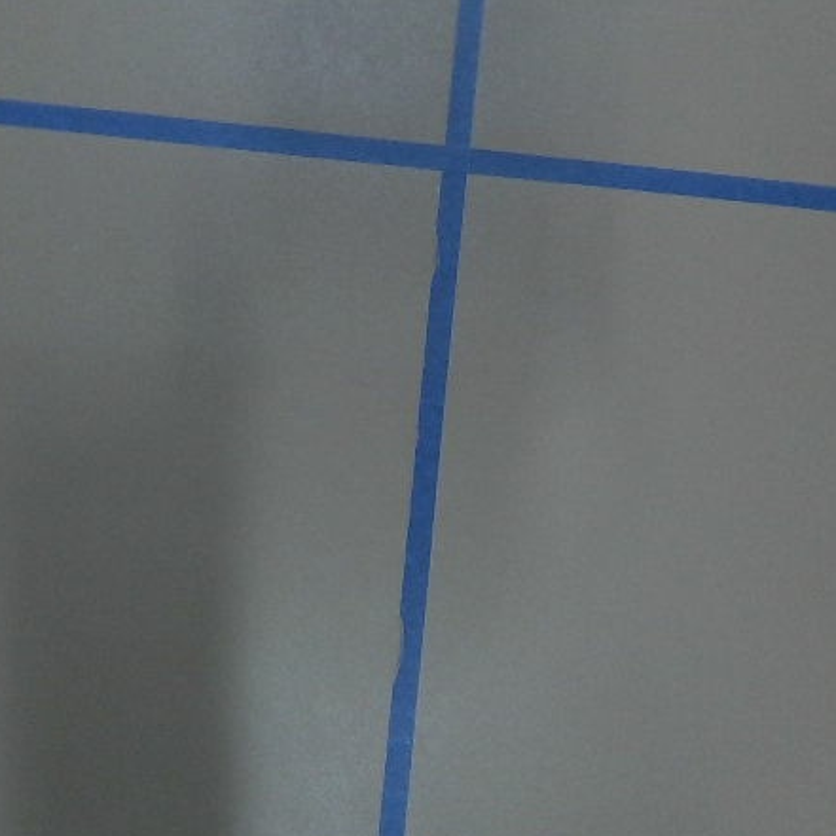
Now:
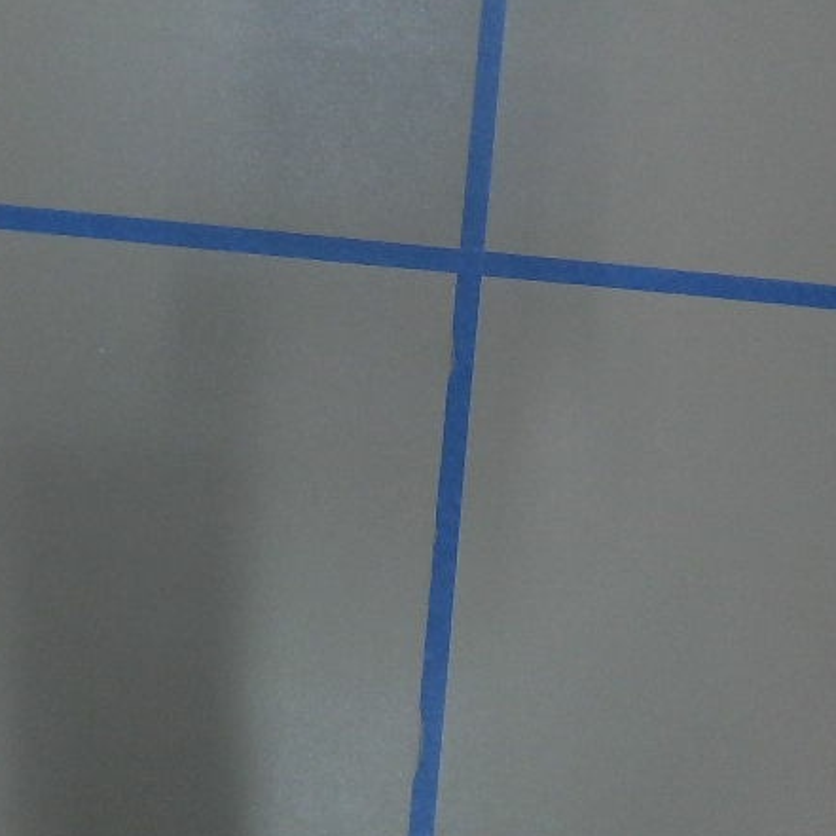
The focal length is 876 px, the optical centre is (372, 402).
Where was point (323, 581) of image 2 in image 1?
[302, 485]
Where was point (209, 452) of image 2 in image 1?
[186, 353]
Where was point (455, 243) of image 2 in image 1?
[440, 139]
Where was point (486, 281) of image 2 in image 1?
[471, 179]
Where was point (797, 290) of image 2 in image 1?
[794, 191]
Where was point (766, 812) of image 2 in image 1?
[752, 723]
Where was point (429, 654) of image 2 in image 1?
[410, 560]
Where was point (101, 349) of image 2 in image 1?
[75, 247]
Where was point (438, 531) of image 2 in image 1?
[420, 436]
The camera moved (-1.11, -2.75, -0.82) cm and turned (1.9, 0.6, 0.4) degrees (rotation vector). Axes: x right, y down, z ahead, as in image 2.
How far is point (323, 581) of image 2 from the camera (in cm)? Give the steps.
Match in image 1: (302, 485)
Lens distortion: small
Without the rotation = (302, 485) rotated by (-1.9, -0.6, -0.4) degrees = (293, 515)
Disparity in y = 515 − 581 = -66 px
Pixels from centre = 515 − 402 = 113 px
Depth = (focal length × move down − pixels from centre × move ahead) / disparity = (876 × (-2.75) − 113 × (-0.82)) / (-66) = (-2409 − (-92.66)) / (-66) = -2316.34 / (-66) = 35.1 cm
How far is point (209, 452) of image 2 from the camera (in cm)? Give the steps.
Match in image 1: (186, 353)
Lens distortion: small
Without the rotation = (186, 353) rotated by (-1.9, -0.6, -0.4) degrees = (176, 383)
Disparity in y = 383 − 452 = -69 px
Pixels from centre = 383 − 402 = -19 px
Depth = (focal length × move down − pixels from centre × move ahead) / disparity = (876 × (-2.75) − (-19) × (-0.82)) / (-69) = (-2409 − 15.58) / (-69) = -2424.58 / (-69) = 35.1 cm
